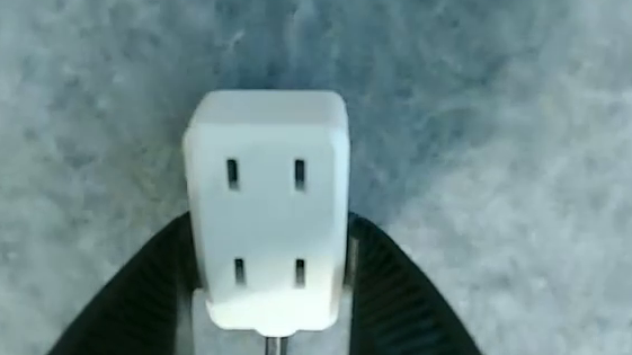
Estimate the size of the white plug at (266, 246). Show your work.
Physical size ≈ 5.4 cm
Edge pixels: (266, 90), (266, 335)
Size in pixels = 335 − 90 = 245 px
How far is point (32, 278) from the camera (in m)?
0.121
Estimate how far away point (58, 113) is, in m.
0.108
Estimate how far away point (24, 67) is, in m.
0.104
